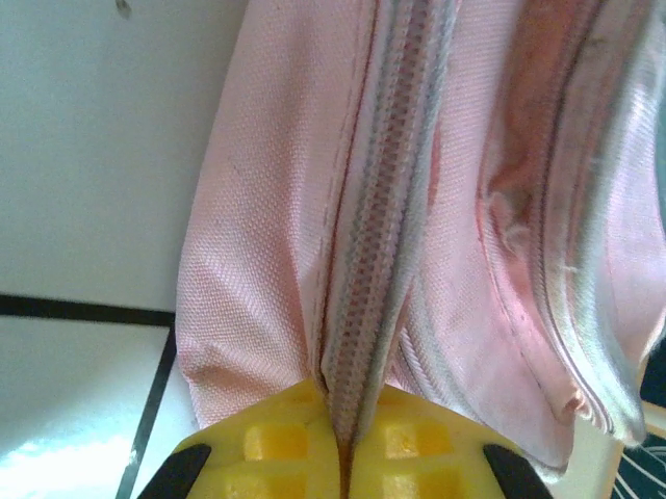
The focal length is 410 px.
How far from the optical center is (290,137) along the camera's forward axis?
0.091 meters

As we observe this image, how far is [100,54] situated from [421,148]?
60 millimetres

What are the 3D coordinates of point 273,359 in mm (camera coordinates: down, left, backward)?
(27, 15, -103)

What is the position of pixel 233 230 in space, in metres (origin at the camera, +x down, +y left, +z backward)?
(-0.005, 0.022, -0.094)

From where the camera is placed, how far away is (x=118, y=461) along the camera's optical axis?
92mm

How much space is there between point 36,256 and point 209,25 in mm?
57

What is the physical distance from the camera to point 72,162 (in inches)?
2.85

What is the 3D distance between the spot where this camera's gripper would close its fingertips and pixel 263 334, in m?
0.024

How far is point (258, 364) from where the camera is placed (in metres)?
0.103

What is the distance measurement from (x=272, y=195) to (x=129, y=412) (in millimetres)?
58

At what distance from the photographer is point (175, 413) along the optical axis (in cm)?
10.2

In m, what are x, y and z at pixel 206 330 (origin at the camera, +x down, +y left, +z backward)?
(0.019, 0.030, -0.098)

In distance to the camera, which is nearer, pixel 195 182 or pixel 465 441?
pixel 465 441

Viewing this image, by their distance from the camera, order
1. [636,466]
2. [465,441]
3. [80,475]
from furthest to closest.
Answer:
[636,466]
[80,475]
[465,441]

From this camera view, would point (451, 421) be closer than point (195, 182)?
Yes

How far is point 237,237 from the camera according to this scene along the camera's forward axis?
0.094m

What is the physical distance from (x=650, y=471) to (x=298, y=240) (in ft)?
2.567

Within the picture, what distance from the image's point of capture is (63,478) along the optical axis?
0.274 feet

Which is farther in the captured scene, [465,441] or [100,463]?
[100,463]

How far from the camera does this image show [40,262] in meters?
0.072

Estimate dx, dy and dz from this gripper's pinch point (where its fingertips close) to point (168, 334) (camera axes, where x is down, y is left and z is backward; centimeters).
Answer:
(-1.5, 4.0, -0.2)

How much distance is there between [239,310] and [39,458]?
0.048 m

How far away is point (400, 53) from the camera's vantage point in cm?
7.5

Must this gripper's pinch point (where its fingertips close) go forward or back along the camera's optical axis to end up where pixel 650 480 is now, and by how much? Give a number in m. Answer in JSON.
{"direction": "forward", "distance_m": 0.516}

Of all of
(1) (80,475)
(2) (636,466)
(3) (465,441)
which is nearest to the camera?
(3) (465,441)

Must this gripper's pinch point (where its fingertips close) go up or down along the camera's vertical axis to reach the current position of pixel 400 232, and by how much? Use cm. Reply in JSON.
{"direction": "up", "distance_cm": 3.8}

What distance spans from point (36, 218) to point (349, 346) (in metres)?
0.060
